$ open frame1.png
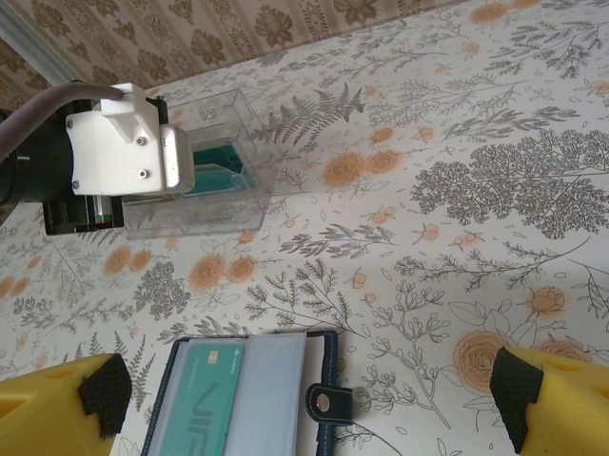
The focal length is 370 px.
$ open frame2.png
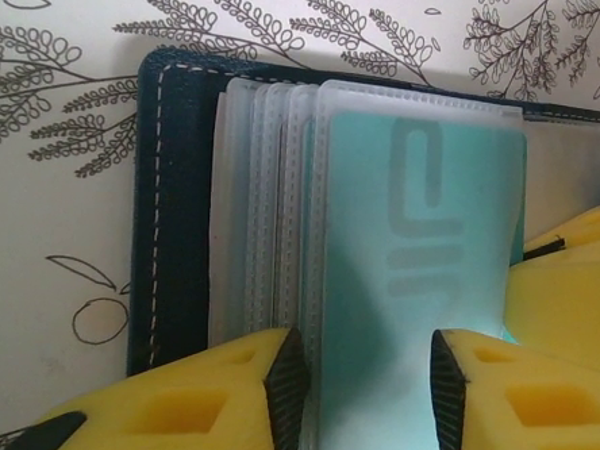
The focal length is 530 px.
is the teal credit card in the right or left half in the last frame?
right
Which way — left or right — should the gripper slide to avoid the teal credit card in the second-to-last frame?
right
